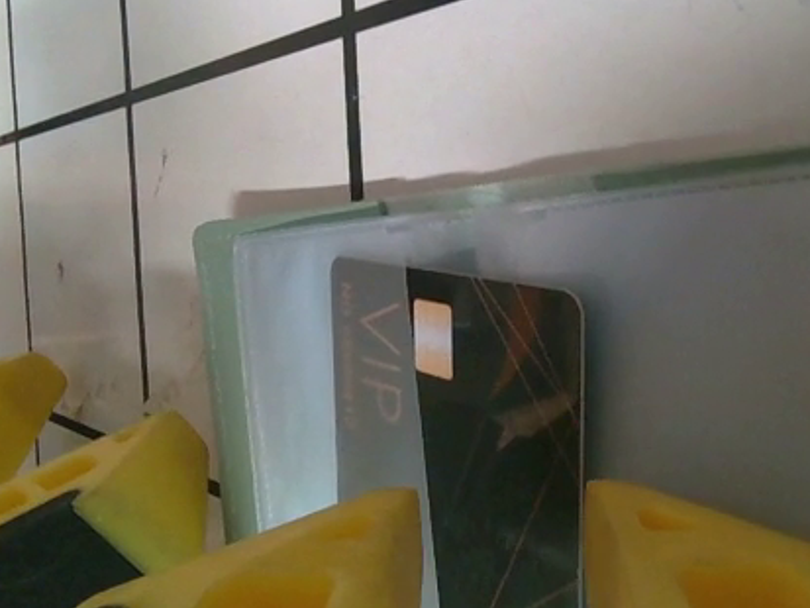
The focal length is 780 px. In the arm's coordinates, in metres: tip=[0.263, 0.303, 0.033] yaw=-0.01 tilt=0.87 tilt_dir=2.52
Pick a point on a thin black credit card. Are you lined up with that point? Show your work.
Thin black credit card: at (477, 357)
Spot straight below the gripper: (566, 499)
Offset right in the picture ≈ -0.015 m
Offset up in the picture ≈ 0.017 m
Picture right, in the arm's axes = (cos(yaw), sin(yaw)) = (cos(-0.01), sin(-0.01)) = (1.000, -0.010)
Picture up, in the arm's axes = (-sin(yaw), cos(yaw)) = (0.010, 1.000)
Move = offset right · picture right + offset up · picture up = -0.015 · (1.000, -0.010) + 0.017 · (0.010, 1.000) = (-0.015, 0.017) m
Goal = tip + move = (0.263, 0.303) + (-0.015, 0.017) = (0.248, 0.320) m
Distance to move = √((-0.015)² + 0.017²) = 0.023 m
Lined up (within 0.02 m)? 0.023 ≥ 0.02, so no
